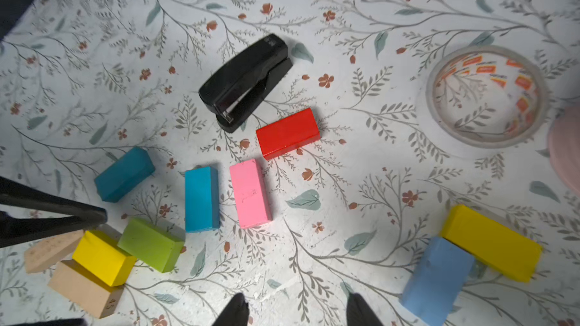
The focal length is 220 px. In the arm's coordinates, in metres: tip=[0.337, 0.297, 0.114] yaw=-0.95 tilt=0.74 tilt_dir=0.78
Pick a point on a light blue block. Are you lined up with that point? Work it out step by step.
Light blue block: at (435, 284)
Going straight down, the gripper lands at: (317, 275)
Gap right in the picture ~ 0.094 m
Gap up in the picture ~ -0.003 m
Picture right, in the arm's axes = (cos(yaw), sin(yaw)) = (cos(-0.95), sin(-0.95)) = (0.582, -0.813)
Picture up, in the arm's axes = (-sin(yaw), cos(yaw)) = (0.813, 0.582)
Move = gap right * picture right + gap up * picture up = 0.094 * (0.582, -0.813) + (-0.003) * (0.813, 0.582) = (0.052, -0.078) m
Target = tip + move = (0.337, 0.297) + (0.052, -0.078) = (0.389, 0.219) m
Distance to move = sqrt(0.052**2 + (-0.078)**2) = 0.094 m
Lined up (within 0.02 m)? 0.094 >= 0.02, so no
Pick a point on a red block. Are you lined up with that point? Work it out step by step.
Red block: at (292, 132)
Going straight down, the gripper lands at: (317, 275)
Gap right in the picture ~ -0.021 m
Gap up in the picture ~ 0.126 m
Picture right, in the arm's axes = (cos(yaw), sin(yaw)) = (cos(-0.95), sin(-0.95)) = (0.582, -0.813)
Picture up, in the arm's axes = (-sin(yaw), cos(yaw)) = (0.813, 0.582)
Move = gap right * picture right + gap up * picture up = -0.021 * (0.582, -0.813) + 0.126 * (0.813, 0.582) = (0.090, 0.090) m
Target = tip + move = (0.337, 0.297) + (0.090, 0.090) = (0.427, 0.387) m
Distance to move = sqrt(0.090**2 + 0.090**2) = 0.127 m
Lined up (within 0.02 m)? 0.127 >= 0.02, so no
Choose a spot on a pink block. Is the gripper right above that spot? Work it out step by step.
Pink block: at (251, 203)
Going straight down, the gripper lands at: (317, 275)
Gap right in the picture ~ -0.060 m
Gap up in the picture ~ 0.060 m
Picture right, in the arm's axes = (cos(yaw), sin(yaw)) = (cos(-0.95), sin(-0.95)) = (0.582, -0.813)
Picture up, in the arm's axes = (-sin(yaw), cos(yaw)) = (0.813, 0.582)
Move = gap right * picture right + gap up * picture up = -0.060 * (0.582, -0.813) + 0.060 * (0.813, 0.582) = (0.014, 0.084) m
Target = tip + move = (0.337, 0.297) + (0.014, 0.084) = (0.351, 0.381) m
Distance to move = sqrt(0.014**2 + 0.084**2) = 0.085 m
Lined up (within 0.02 m)? 0.085 >= 0.02, so no
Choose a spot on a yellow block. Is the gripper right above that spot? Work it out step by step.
Yellow block: at (501, 248)
Going straight down, the gripper lands at: (317, 275)
Gap right in the picture ~ 0.144 m
Gap up in the picture ~ 0.022 m
Picture right, in the arm's axes = (cos(yaw), sin(yaw)) = (cos(-0.95), sin(-0.95)) = (0.582, -0.813)
Picture up, in the arm's axes = (-sin(yaw), cos(yaw)) = (0.813, 0.582)
Move = gap right * picture right + gap up * picture up = 0.144 * (0.582, -0.813) + 0.022 * (0.813, 0.582) = (0.102, -0.104) m
Target = tip + move = (0.337, 0.297) + (0.102, -0.104) = (0.439, 0.193) m
Distance to move = sqrt(0.102**2 + (-0.104)**2) = 0.146 m
Lined up (within 0.02 m)? 0.146 >= 0.02, so no
